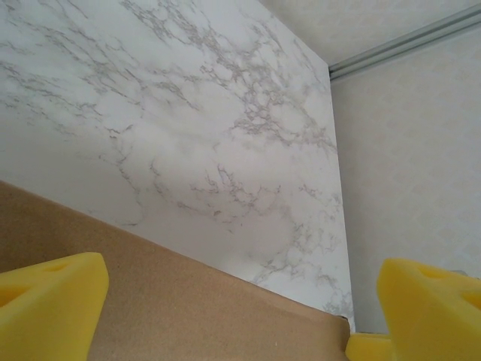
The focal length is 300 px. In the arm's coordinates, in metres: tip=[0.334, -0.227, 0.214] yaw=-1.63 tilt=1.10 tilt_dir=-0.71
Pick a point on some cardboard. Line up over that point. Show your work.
Cardboard: pixel (173, 307)
Spot straight below the gripper: (158, 267)
Gap right in the image ≈ 0.008 m
Gap up in the image ≈ -0.018 m
Image right, in the arm's axes = (cos(yaw), sin(yaw)) = (cos(-1.63), sin(-1.63)) = (-0.059, -0.998)
Image up, in the arm's axes = (-sin(yaw), cos(yaw)) = (0.998, -0.059)
Move = gap right · image right + gap up · image up = 0.008 · (-0.059, -0.998) + (-0.018) · (0.998, -0.059) = (-0.018, -0.007) m
Goal = tip + move = (0.334, -0.227) + (-0.018, -0.007) = (0.316, -0.234) m
Distance to move = √((-0.018)² + (-0.007)²) = 0.019 m
Already lined up (within 0.02 m)? 0.019 < 0.02, so yes
